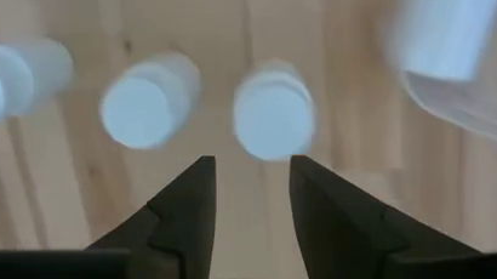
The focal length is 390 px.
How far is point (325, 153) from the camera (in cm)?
25.1
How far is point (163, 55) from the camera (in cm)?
24.1
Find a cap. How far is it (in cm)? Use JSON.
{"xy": [275, 123], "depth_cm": 17.6}
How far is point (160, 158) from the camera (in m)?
0.27
